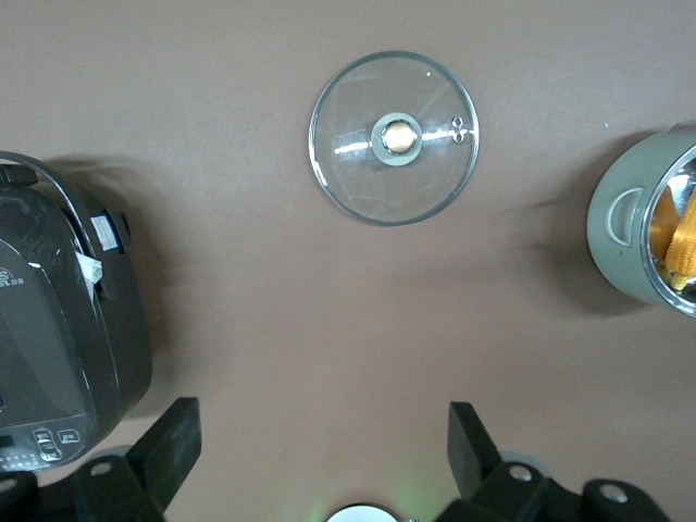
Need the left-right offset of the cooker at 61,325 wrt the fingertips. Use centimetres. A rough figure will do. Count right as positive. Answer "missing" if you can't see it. -30
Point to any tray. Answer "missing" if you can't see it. missing
